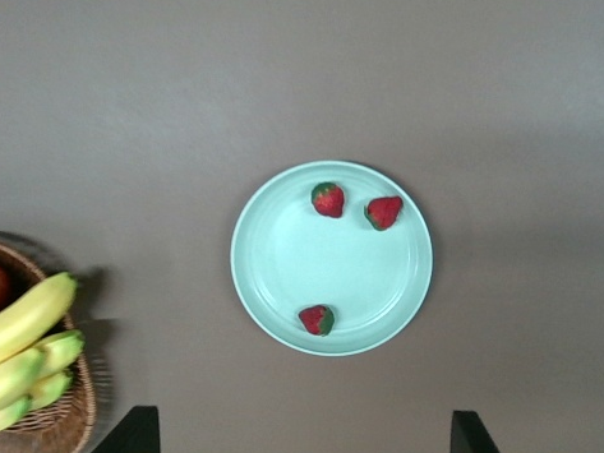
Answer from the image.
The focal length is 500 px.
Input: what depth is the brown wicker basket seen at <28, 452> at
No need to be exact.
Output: ~0.57 meters.
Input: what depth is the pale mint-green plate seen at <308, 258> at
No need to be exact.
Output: ~0.51 meters.
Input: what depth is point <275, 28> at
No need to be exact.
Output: ~0.48 meters.
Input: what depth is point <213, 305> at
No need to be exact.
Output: ~0.54 meters.
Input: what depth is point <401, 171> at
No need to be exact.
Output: ~0.49 meters.
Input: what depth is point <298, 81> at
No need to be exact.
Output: ~0.49 meters.
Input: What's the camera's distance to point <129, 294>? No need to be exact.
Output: ~0.54 meters.
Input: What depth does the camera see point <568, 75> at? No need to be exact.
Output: ~0.46 meters.
